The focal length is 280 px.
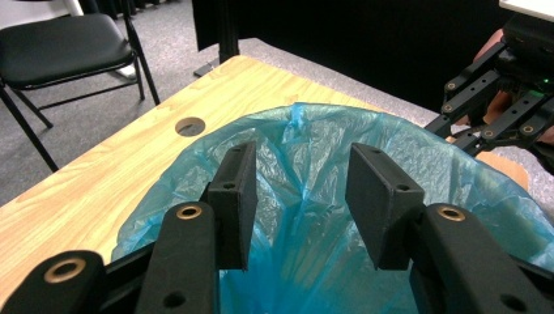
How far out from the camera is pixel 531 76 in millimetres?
202

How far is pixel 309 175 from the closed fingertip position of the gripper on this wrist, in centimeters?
6.6

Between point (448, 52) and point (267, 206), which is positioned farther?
point (448, 52)

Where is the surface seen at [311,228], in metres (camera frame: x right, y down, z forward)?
(0.021, 0.043, 0.172)

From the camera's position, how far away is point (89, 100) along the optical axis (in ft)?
4.658

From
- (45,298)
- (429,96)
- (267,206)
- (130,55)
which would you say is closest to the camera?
(45,298)

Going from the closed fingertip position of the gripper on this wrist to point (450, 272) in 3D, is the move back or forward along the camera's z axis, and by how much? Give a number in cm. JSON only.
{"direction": "back", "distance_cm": 5.8}

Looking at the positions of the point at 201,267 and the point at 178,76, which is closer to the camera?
the point at 201,267

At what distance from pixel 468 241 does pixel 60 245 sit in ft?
1.327

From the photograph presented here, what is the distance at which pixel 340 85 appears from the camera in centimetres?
152.6

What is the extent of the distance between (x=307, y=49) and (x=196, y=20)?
0.563 m

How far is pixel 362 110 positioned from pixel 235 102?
358mm

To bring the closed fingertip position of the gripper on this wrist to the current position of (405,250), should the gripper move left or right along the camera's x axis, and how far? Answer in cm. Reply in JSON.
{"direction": "right", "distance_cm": 2.6}

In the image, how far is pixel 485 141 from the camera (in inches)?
7.96

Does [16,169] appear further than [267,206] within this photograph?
Yes

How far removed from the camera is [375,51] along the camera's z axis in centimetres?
123.3

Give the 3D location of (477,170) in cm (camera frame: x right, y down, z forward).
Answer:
(12.2, 0.8, 17.1)

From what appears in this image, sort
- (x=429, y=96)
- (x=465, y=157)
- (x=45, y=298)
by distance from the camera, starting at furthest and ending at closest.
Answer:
(x=429, y=96) > (x=465, y=157) > (x=45, y=298)

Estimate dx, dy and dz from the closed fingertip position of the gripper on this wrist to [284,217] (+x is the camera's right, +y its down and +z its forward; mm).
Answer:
(-6, 26, 44)

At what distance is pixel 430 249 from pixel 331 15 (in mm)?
1351

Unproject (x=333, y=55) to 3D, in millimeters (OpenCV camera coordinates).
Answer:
(274, -491, 1368)

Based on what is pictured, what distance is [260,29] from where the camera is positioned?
58.97 inches

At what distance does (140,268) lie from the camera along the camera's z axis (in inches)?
2.64

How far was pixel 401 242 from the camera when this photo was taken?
78 millimetres

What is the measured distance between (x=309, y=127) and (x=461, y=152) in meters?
0.099

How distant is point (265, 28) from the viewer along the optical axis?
1471 millimetres

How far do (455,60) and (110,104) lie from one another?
155.4 cm
